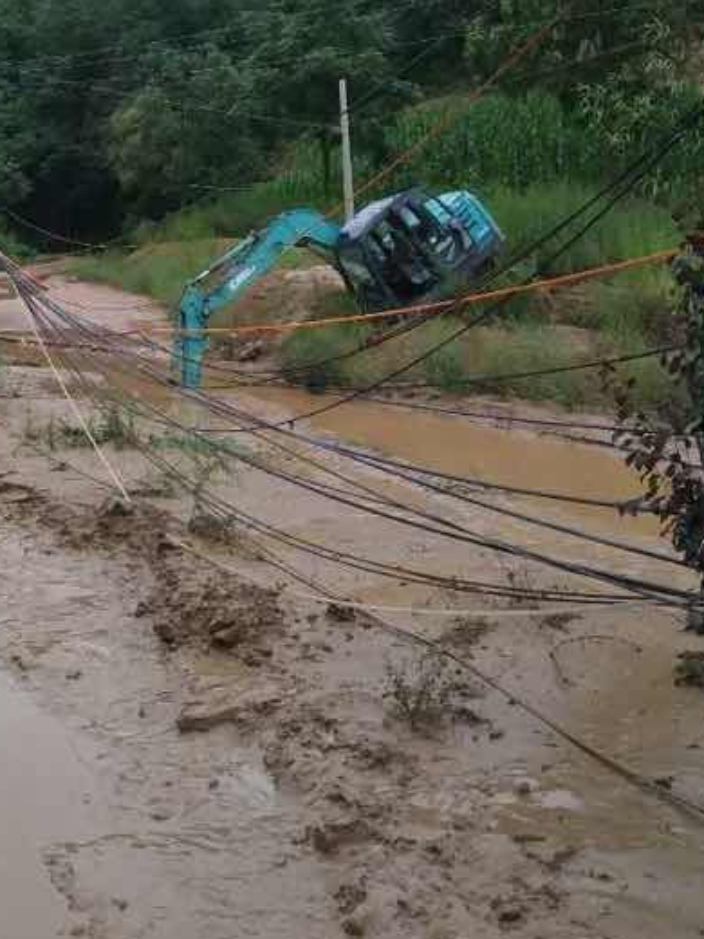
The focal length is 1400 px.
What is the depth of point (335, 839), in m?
5.246
